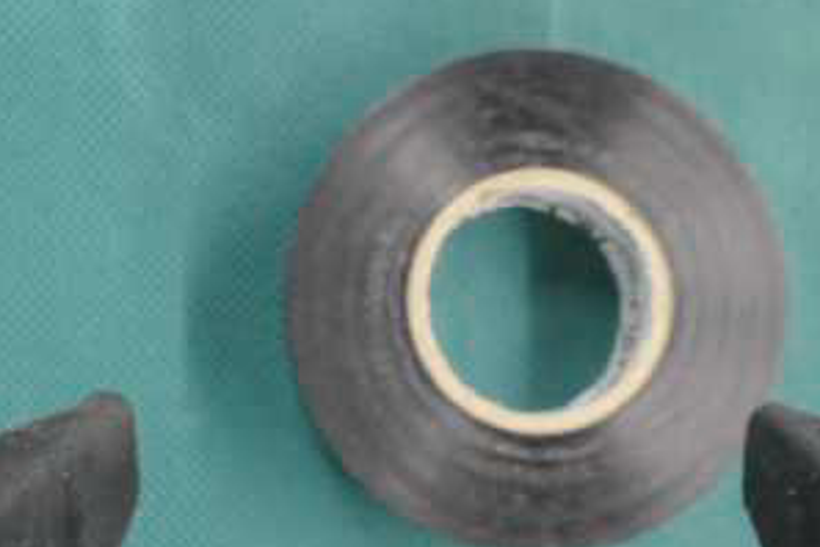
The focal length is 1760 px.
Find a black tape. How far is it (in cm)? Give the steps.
Location: (481, 120)
Endpoints: (291, 303), (782, 303)
Size in pixels = 782 - 291 = 491 px
Real size ≈ 6.9 cm
Depth = focal length · real size / size in pixels = 1760 · 6.9 / 491 = 24.7 cm
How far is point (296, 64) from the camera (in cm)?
26.2
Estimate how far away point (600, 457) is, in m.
0.245
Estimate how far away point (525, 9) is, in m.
0.266
